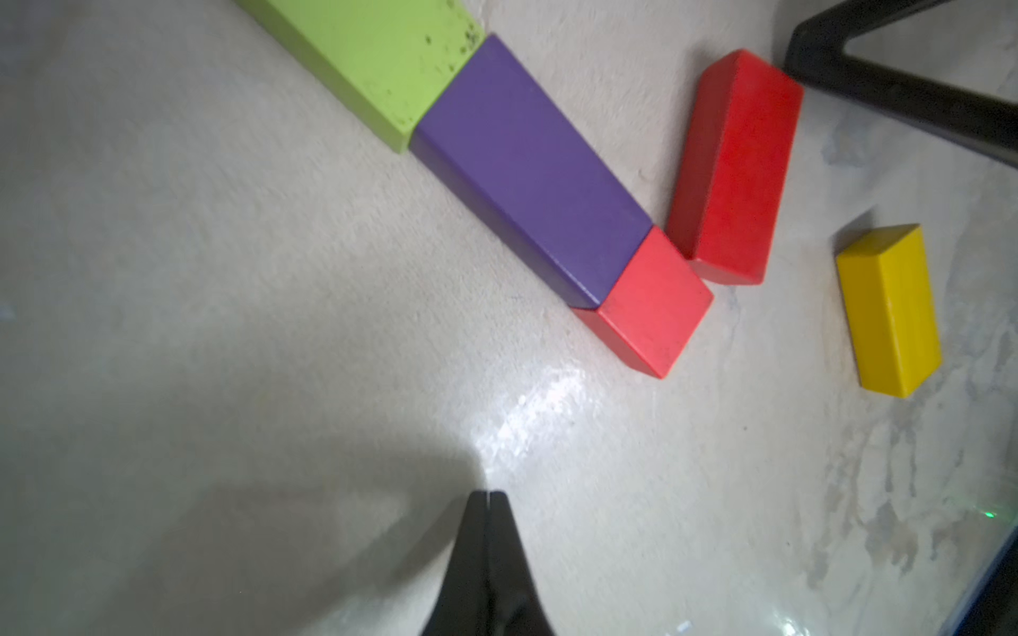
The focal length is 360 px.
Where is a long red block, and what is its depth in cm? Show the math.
Location: (740, 135)
Endpoints: (682, 155), (785, 178)
Size in the image = √((785 - 682)² + (178 - 155)²) = 106 px
Actual size ≈ 3.3 cm
Distance from the camera = focal length × actual size / size in the image = 360 × 3.3 / 106 = 11.2 cm
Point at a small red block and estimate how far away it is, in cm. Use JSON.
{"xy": [644, 321], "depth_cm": 9.9}
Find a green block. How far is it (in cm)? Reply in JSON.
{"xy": [387, 51], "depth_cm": 7.4}
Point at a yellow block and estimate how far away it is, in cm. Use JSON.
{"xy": [882, 266], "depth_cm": 13.6}
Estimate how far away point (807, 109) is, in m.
0.137
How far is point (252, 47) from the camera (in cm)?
7.9
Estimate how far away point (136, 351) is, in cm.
7.5
